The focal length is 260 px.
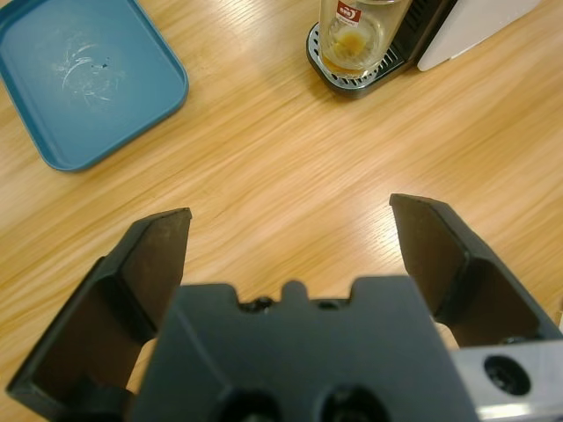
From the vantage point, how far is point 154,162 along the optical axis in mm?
268

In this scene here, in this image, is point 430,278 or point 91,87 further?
point 91,87

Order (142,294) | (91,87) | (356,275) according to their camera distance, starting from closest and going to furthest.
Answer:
(142,294) < (356,275) < (91,87)

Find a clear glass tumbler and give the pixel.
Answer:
(354, 33)

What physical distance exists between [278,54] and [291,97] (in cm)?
5.0

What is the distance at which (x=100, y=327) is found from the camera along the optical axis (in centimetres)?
6.9

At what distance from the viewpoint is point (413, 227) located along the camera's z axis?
0.338 feet

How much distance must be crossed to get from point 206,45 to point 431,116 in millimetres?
252

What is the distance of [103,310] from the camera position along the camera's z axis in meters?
0.071

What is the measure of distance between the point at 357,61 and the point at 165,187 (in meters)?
0.215

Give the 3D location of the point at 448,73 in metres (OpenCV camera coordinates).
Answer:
(0.172, -0.166, 0.278)

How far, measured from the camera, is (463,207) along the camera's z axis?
262mm

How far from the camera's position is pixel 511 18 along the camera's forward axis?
10.57 inches

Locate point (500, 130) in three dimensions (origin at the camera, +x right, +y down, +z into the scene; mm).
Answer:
(224, -102, 271)

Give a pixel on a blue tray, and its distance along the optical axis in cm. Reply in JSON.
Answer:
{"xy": [79, 76], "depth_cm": 27.8}

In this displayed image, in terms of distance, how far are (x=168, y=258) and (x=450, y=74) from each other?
0.334 metres

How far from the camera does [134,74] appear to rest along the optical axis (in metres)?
0.277

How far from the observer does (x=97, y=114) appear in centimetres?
27.3

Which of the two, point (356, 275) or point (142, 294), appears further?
point (356, 275)
